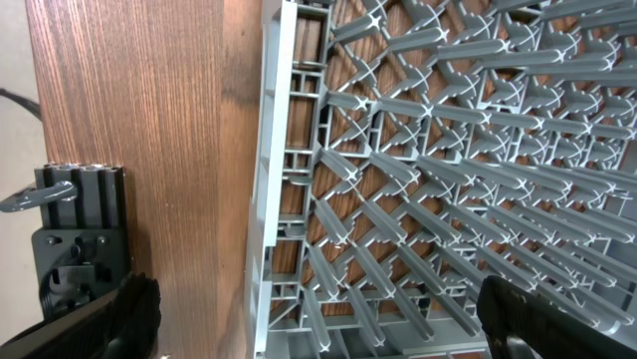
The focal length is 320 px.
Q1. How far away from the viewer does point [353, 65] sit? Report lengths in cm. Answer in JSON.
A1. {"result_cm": 30.7}

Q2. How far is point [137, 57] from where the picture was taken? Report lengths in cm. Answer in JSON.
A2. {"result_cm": 27.4}

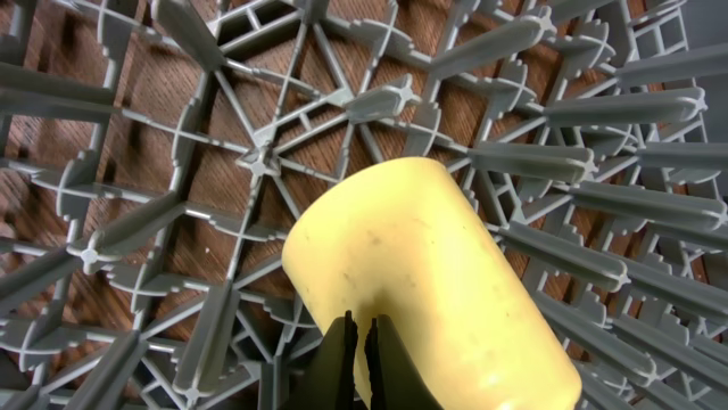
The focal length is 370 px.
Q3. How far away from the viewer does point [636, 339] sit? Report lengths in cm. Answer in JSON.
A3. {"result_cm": 23.7}

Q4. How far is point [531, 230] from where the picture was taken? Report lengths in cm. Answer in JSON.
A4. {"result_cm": 20.3}

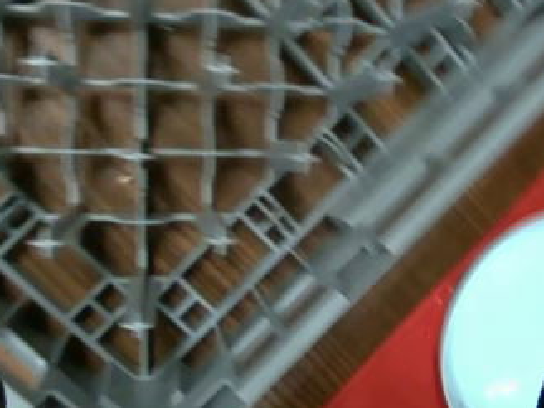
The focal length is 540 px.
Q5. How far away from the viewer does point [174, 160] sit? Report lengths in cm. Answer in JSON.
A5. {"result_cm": 31.8}

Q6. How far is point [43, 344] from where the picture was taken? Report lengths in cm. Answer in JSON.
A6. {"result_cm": 28.1}

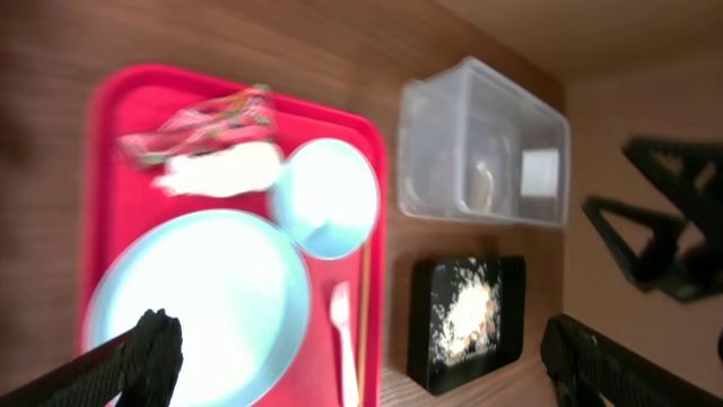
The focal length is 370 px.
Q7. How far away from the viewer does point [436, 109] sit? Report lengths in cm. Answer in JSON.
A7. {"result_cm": 45.6}

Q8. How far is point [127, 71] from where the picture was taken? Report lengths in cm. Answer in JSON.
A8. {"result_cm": 28.0}

